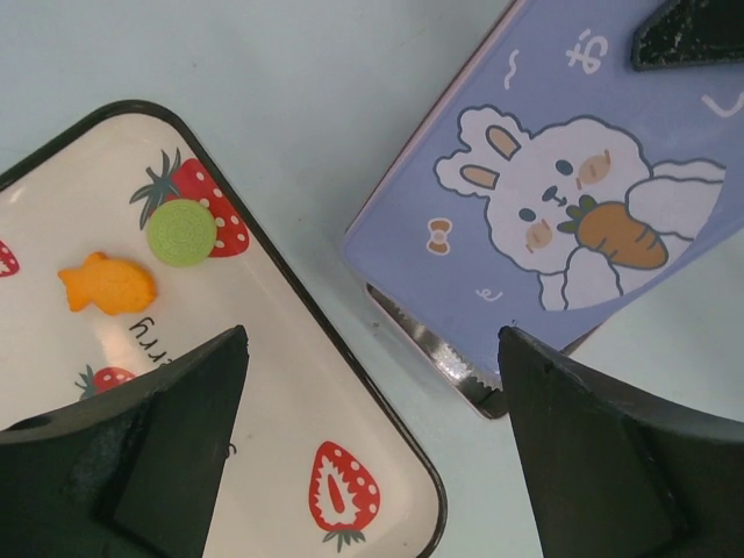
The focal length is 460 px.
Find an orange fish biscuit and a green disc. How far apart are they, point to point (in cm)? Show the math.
Orange fish biscuit: at (107, 285), depth: about 28.2 cm
Green disc: at (180, 233), depth: about 29.3 cm
Gap in the image plane: about 5.3 cm
Depth gap = 29.3 - 28.2 = 1.1 cm
Distance = sqrt(gap in the image plane^2 + depth gap^2) = sqrt(5.3^2 + 1.1^2) = 5.4 cm
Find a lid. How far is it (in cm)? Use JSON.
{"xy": [558, 198], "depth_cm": 18.5}
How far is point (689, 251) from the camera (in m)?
0.175
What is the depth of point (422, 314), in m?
0.232
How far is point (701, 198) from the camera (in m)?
0.165
